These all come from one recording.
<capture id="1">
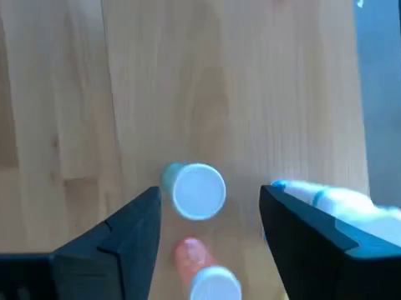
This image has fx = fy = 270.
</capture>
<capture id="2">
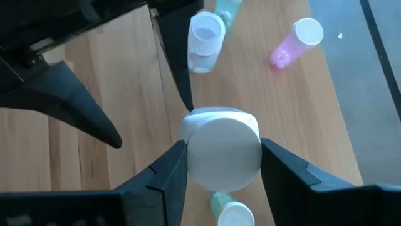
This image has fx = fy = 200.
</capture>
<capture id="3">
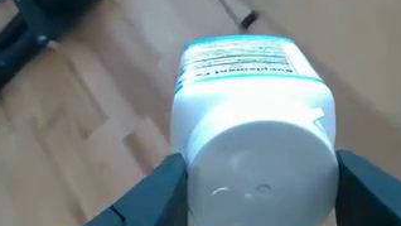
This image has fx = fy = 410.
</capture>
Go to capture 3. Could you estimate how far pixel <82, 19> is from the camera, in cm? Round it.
58 cm

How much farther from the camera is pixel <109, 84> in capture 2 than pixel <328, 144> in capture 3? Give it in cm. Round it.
25 cm

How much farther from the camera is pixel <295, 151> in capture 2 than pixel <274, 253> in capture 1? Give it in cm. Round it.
12 cm

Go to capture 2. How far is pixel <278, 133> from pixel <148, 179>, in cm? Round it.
18 cm

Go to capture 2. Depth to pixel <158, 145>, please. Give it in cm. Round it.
34 cm

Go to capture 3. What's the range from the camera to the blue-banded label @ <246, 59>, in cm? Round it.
12 cm

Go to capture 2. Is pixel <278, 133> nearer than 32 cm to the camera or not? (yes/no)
yes

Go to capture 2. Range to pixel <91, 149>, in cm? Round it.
33 cm

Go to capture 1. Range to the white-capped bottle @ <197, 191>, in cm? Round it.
12 cm

